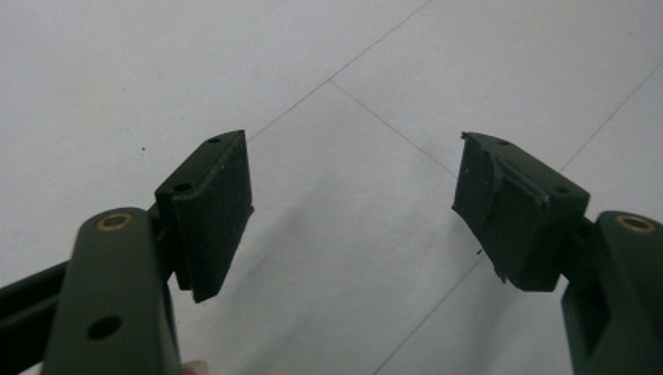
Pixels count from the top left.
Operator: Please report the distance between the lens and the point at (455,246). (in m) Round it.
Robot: 0.11
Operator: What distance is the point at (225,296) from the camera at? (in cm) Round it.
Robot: 11
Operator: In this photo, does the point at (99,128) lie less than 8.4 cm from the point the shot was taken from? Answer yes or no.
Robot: No
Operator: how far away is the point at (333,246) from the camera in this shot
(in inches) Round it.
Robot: 4
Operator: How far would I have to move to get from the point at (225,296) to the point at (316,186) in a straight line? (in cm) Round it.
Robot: 5
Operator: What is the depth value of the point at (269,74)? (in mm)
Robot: 152
